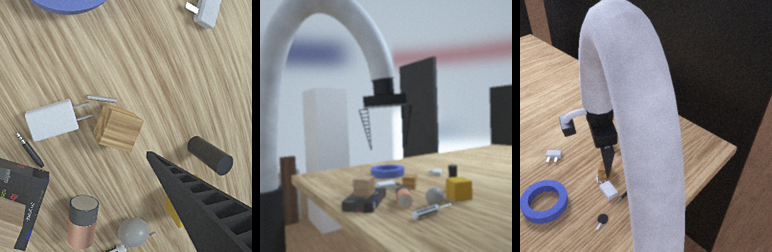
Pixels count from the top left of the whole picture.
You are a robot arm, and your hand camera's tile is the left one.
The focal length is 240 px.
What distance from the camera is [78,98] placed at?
243 millimetres

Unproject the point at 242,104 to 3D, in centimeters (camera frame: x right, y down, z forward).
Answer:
(16.3, -2.4, 31.2)

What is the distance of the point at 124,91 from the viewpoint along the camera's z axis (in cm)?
25.5

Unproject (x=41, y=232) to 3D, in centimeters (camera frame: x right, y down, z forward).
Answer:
(-10.1, 14.2, 28.3)

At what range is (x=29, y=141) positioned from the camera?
24.2 centimetres

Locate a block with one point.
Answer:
[117, 127]

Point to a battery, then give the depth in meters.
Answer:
(82, 221), 0.253 meters

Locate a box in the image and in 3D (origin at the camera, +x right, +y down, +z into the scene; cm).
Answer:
[16, 190], at (-11.1, 7.1, 23.2)

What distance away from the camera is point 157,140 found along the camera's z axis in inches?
11.24

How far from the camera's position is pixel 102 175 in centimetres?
27.9

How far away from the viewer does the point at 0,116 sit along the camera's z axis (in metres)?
0.225

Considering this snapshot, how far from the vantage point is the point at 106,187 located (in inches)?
11.24

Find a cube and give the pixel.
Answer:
[2,222]

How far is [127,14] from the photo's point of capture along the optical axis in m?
0.232

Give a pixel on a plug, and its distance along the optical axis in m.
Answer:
(53, 120), 0.226 m
